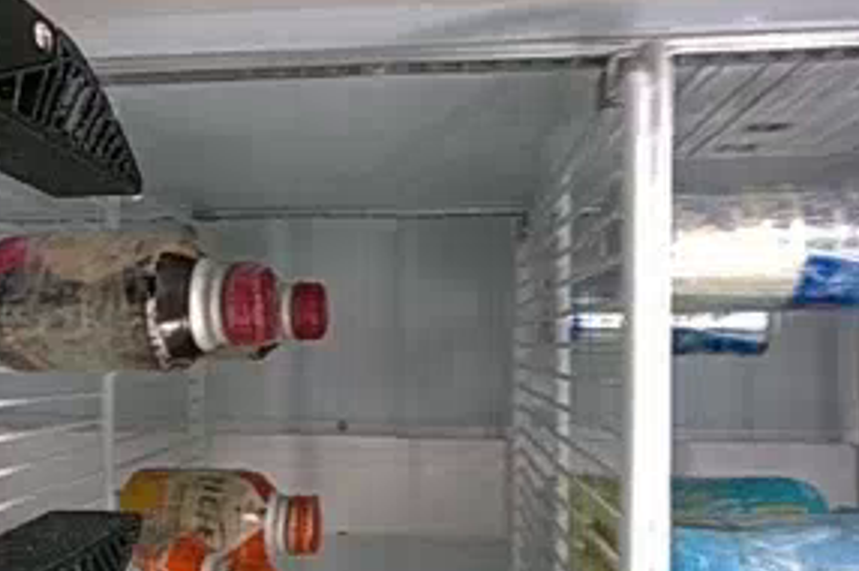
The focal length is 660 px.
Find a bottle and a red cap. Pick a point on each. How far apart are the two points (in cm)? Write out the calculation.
Bottle: at (220, 506), depth ~ 40.8 cm
Red cap: at (250, 305), depth ~ 28.5 cm
Gap across the image ~ 12.5 cm
Depth gap = 40.8 - 28.5 = 12.3 cm
Straight-line distance = sqrt(gap across the image**2 + depth gap**2) = sqrt(12.5**2 + 12.3**2) = 17.5 cm
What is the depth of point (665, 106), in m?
0.214
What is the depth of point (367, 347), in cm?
58.0
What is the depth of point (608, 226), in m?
0.281
